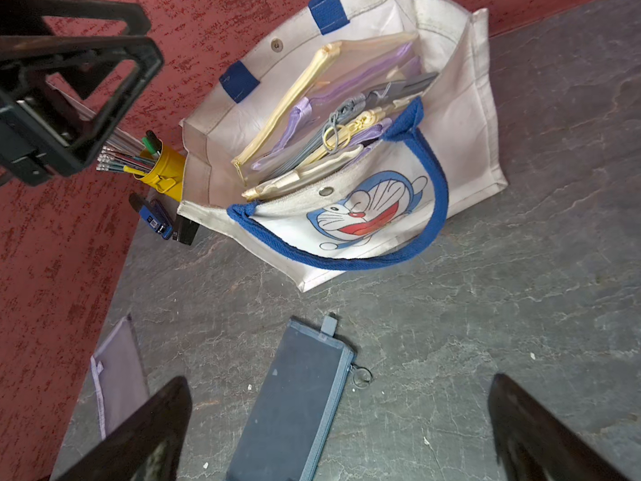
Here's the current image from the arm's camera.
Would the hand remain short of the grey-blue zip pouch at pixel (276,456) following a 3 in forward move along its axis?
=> Yes
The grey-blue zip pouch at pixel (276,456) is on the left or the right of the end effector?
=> With respect to the fingers, the grey-blue zip pouch at pixel (276,456) is located on the left.
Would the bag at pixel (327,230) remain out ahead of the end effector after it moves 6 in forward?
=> Yes
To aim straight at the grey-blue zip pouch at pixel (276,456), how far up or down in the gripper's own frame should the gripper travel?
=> The TCP, moving up or down in the tool frame to center on the grey-blue zip pouch at pixel (276,456), needs to go 13.5 in down.
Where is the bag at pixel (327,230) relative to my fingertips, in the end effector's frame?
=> The TCP reaches the bag at pixel (327,230) after a tool-frame translation of 0.3 in left, 2.8 in down and 9.5 in forward.
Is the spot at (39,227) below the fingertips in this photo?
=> No.
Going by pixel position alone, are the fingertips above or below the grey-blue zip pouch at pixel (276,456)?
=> In the 2D image, the fingertips are above the grey-blue zip pouch at pixel (276,456).
